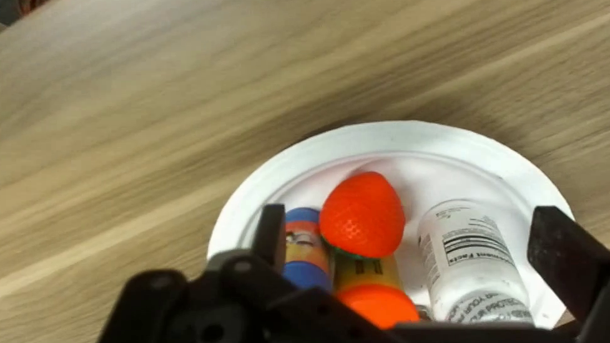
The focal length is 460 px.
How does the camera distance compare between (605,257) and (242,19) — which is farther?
(242,19)

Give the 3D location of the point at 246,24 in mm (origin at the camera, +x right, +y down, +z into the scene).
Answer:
(-28, -72, 221)

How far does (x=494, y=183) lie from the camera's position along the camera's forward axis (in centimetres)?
24.4

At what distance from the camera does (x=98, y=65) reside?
0.237 m

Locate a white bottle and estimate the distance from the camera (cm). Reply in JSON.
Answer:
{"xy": [471, 254], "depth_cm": 22.2}

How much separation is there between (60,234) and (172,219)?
7.4cm

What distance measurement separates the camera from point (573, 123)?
238mm

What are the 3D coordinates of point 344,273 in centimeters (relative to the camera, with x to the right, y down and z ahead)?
(2.2, 5.7, 25.6)

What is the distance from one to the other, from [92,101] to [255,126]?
0.087m

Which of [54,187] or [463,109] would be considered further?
[54,187]

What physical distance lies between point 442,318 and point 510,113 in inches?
4.37

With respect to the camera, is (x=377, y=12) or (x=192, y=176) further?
(x=192, y=176)

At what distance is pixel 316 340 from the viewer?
0.084 m

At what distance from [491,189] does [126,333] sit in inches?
8.44

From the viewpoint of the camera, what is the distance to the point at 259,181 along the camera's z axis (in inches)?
9.68

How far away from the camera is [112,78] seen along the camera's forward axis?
24.0 cm

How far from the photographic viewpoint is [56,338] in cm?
34.7

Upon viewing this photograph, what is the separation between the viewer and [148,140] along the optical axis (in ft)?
0.846
